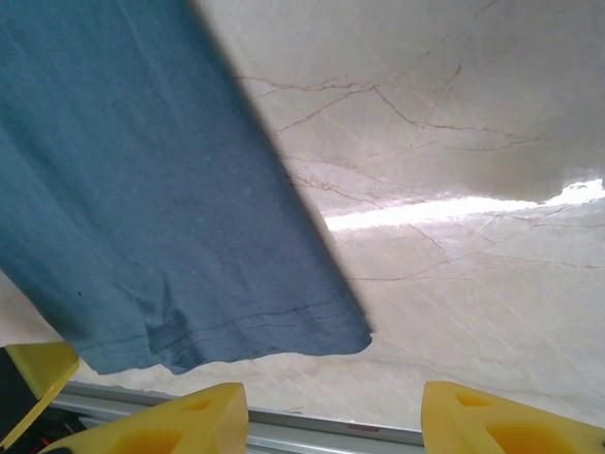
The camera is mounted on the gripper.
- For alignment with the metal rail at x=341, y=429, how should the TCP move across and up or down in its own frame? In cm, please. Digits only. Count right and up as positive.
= 0.7, -12.6
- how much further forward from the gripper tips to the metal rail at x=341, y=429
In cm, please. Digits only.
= 9.8
